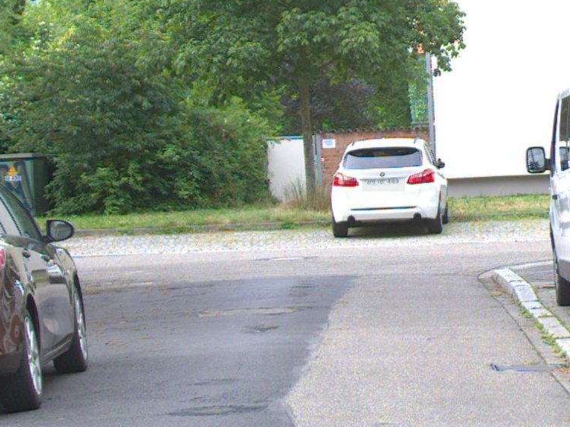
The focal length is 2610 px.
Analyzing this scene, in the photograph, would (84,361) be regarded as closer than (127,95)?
Yes

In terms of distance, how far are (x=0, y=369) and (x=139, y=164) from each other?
40830mm

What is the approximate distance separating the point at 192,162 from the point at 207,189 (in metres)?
0.69

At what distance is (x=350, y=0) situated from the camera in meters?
48.5

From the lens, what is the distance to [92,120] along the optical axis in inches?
2161

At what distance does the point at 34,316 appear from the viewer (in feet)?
50.1

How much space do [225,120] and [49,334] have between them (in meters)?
40.6

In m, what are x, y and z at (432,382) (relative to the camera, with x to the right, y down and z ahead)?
(0.93, 1.06, 16.53)

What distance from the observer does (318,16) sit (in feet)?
152

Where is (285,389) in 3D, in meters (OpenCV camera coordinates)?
(0.01, 1.07, 16.07)

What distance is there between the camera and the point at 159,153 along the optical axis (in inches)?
2166

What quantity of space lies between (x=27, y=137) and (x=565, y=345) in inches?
1557

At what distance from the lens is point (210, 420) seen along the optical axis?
14265 millimetres

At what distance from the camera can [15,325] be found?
15.2 m

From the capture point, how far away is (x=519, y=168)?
57.8m

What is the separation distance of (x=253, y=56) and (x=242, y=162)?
9.59 metres

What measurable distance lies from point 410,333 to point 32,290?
5.97 meters

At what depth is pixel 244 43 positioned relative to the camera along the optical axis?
46.6 metres

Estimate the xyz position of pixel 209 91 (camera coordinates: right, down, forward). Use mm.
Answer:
(-1627, -2628, 56694)

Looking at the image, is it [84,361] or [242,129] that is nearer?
[84,361]
